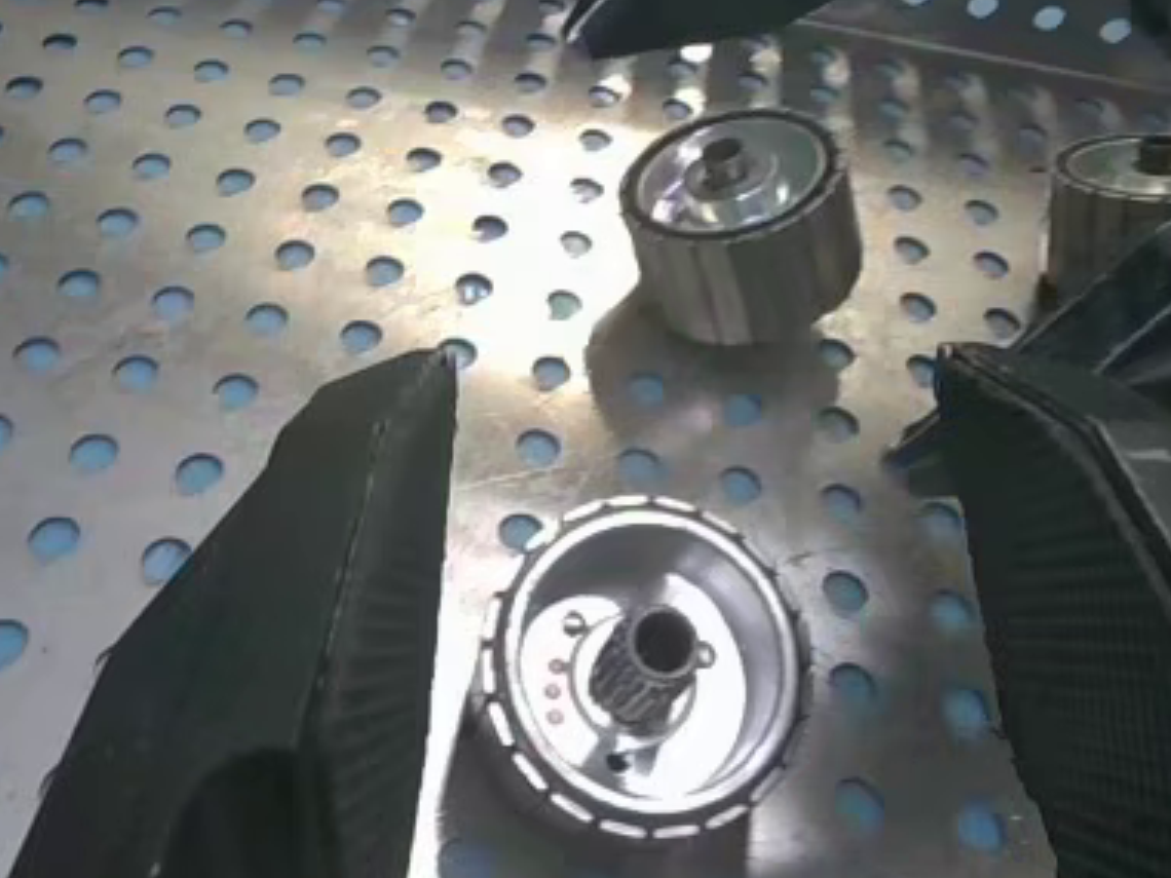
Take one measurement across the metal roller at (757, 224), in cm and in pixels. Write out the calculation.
True size ≈ 3.3 cm
Endpoints: (637, 255), (852, 201)
Apparent size = √((852 - 637)² + (255 - 201)²) = 222 px
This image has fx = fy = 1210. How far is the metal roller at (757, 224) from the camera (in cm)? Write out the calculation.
Distance = focal length · true size / apparent size = 1210 · 3.3 / 222 = 18.0 cm
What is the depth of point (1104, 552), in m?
0.08
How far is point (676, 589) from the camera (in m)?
0.14
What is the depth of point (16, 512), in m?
0.15
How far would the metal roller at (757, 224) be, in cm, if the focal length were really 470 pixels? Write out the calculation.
Distance = focal length · true size / apparent size = 470 · 3.3 / 222 = 7.0 cm
